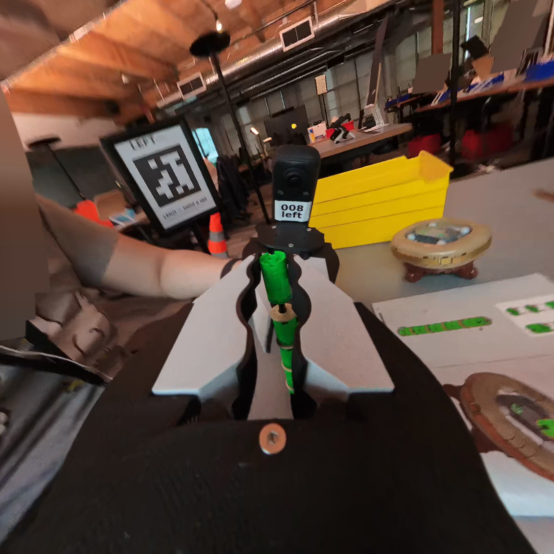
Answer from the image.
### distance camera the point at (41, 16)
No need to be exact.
242 cm, roughly.

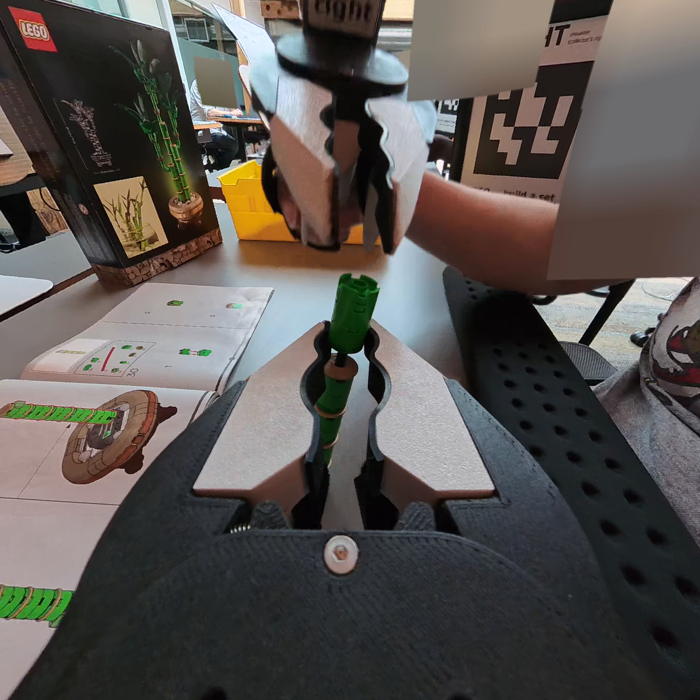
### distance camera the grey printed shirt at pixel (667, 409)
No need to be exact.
23 cm, roughly.

